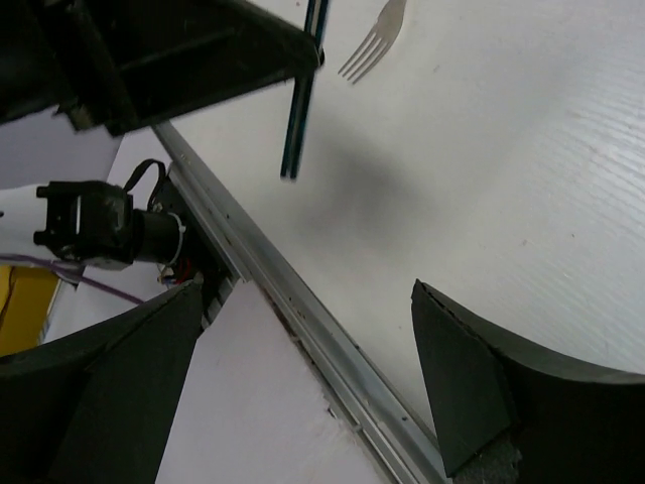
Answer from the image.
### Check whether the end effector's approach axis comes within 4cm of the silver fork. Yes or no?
no

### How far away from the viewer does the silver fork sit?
It's about 33.2cm away.

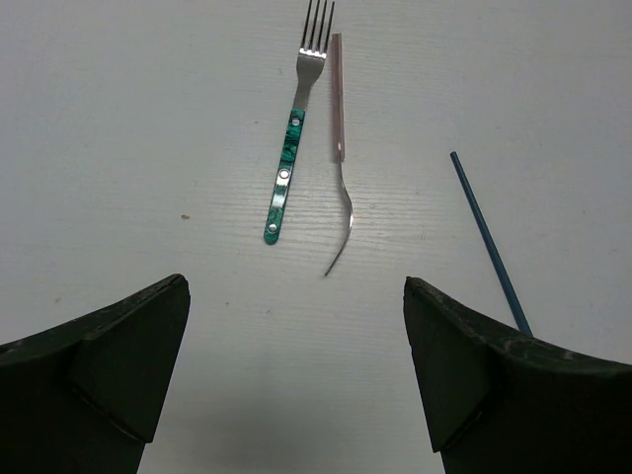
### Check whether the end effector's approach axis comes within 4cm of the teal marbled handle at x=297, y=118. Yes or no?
no

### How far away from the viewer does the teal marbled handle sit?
It's about 32.6cm away.

